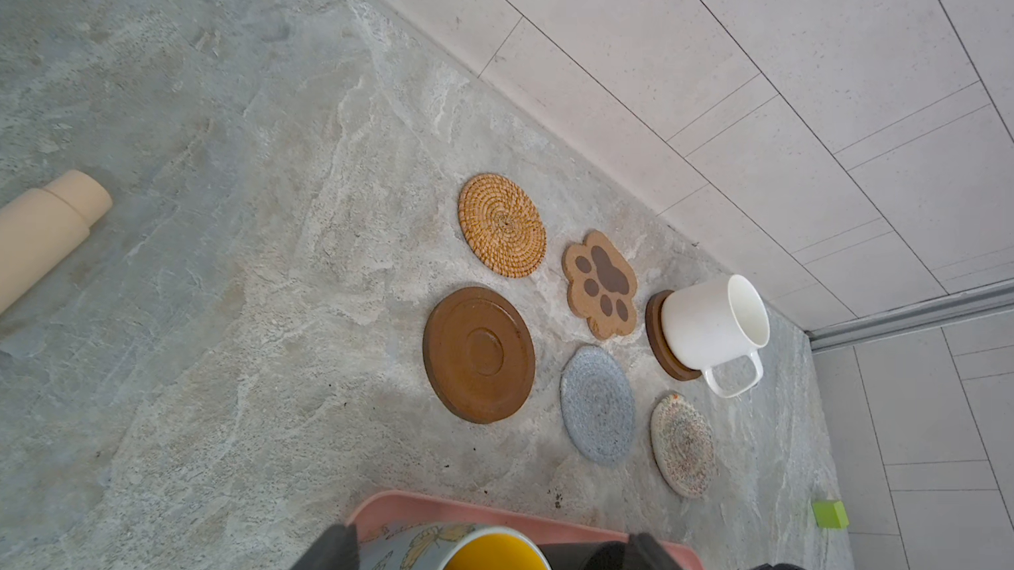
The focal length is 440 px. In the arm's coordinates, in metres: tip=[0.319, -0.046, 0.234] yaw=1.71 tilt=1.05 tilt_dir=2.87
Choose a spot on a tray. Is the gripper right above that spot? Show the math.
Tray: at (396, 505)
Going straight down, the gripper lands at: (263, 537)
Gap right in the image: about 0.077 m
Gap up in the image: about 0.016 m
Image right, in the arm's axes = (cos(yaw), sin(yaw)) = (cos(1.71), sin(1.71)) = (-0.139, 0.990)
Image up, in the arm's axes = (-sin(yaw), cos(yaw)) = (-0.990, -0.139)
Move = gap right * image right + gap up * image up = 0.077 * (-0.139, 0.990) + 0.016 * (-0.990, -0.139) = (-0.027, 0.074) m
New position = tip + move = (0.319, -0.046) + (-0.027, 0.074) = (0.292, 0.028) m
Distance to move = sqrt((-0.027)^2 + 0.074^2) = 0.079 m
Lined up (within 0.02 m)? 0.079 >= 0.02, so no
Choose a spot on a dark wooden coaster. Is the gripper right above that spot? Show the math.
Dark wooden coaster: at (480, 350)
Going straight down, the gripper lands at: (263, 537)
Gap right in the image: about 0.144 m
Gap up in the image: about 0.131 m
Image right, in the arm's axes = (cos(yaw), sin(yaw)) = (cos(1.71), sin(1.71)) = (-0.139, 0.990)
Image up, in the arm's axes = (-sin(yaw), cos(yaw)) = (-0.990, -0.139)
Move = gap right * image right + gap up * image up = 0.144 * (-0.139, 0.990) + 0.131 * (-0.990, -0.139) = (-0.150, 0.124) m
New position = tip + move = (0.319, -0.046) + (-0.150, 0.124) = (0.169, 0.078) m
Distance to move = sqrt((-0.150)^2 + 0.124^2) = 0.195 m
Lined up (within 0.02 m)? 0.195 >= 0.02, so no
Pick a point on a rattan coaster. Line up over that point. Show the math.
Rattan coaster: at (502, 226)
Going straight down, the gripper lands at: (263, 537)
Gap right in the image: about 0.165 m
Gap up in the image: about 0.259 m
Image right, in the arm's axes = (cos(yaw), sin(yaw)) = (cos(1.71), sin(1.71)) = (-0.139, 0.990)
Image up, in the arm's axes = (-sin(yaw), cos(yaw)) = (-0.990, -0.139)
Move = gap right * image right + gap up * image up = 0.165 * (-0.139, 0.990) + 0.259 * (-0.990, -0.139) = (-0.279, 0.127) m
New position = tip + move = (0.319, -0.046) + (-0.279, 0.127) = (0.040, 0.081) m
Distance to move = sqrt((-0.279)^2 + 0.127^2) = 0.307 m
Lined up already (within 0.02 m)? 0.307 >= 0.02, so no
